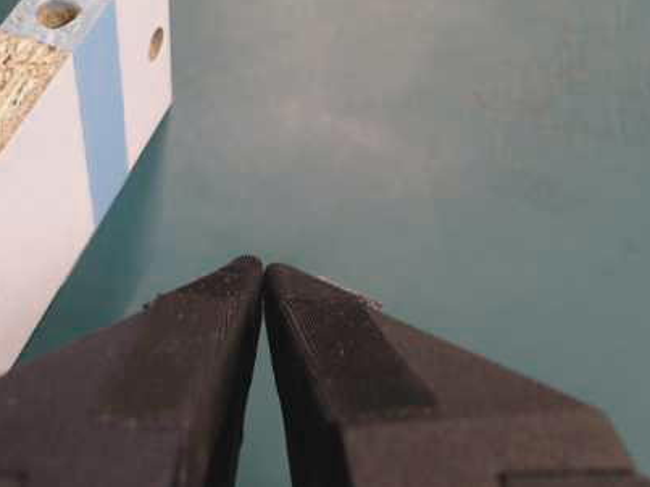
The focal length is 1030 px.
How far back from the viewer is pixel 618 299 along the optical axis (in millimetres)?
227

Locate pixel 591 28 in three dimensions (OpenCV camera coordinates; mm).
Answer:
(69, -56, 273)

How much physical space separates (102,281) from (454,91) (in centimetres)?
10.0

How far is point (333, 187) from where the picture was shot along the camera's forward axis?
9.32 inches

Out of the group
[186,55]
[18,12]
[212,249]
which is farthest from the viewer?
[186,55]

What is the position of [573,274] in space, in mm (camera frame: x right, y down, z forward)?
(54, 7, 230)

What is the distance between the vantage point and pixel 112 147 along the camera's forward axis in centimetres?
21.8

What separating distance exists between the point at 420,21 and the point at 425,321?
89 mm

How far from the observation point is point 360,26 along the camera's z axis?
266mm

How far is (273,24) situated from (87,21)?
84mm

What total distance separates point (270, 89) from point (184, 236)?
48 millimetres

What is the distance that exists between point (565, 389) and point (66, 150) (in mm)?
111

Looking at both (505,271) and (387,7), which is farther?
(387,7)

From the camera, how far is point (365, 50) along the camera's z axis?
262 mm

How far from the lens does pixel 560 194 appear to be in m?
0.242

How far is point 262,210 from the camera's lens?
23.1cm

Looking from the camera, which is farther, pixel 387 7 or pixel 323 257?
pixel 387 7

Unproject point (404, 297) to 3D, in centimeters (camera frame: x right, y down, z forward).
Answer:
(1.7, 1.2, 22.2)

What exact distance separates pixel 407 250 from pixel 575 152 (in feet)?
0.169

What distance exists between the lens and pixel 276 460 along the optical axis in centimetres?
19.8

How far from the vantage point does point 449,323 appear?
0.721 ft

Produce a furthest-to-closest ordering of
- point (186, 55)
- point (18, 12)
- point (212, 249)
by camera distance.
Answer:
point (186, 55), point (212, 249), point (18, 12)

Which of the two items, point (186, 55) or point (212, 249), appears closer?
point (212, 249)
